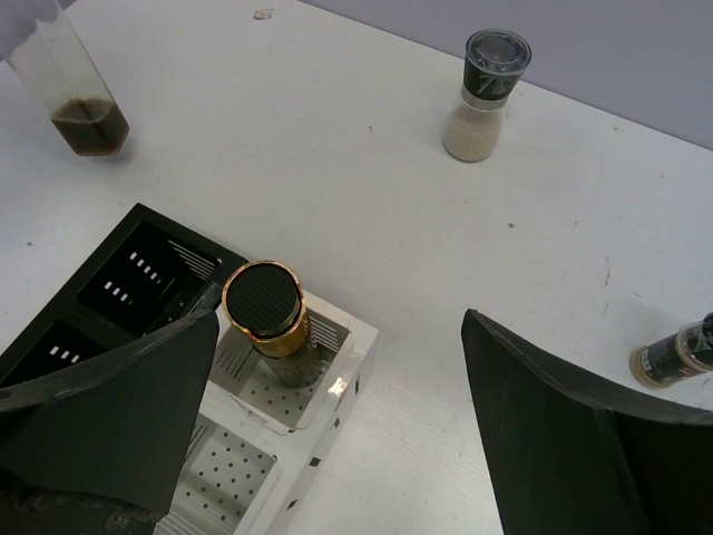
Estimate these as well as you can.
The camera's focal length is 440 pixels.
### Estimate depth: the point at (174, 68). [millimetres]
589

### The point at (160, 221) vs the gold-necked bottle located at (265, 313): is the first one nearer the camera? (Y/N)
N.

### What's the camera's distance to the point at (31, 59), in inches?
16.1

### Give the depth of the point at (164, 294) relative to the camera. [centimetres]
40.9

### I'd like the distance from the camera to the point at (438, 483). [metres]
0.375

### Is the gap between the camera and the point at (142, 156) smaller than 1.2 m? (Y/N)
Y.

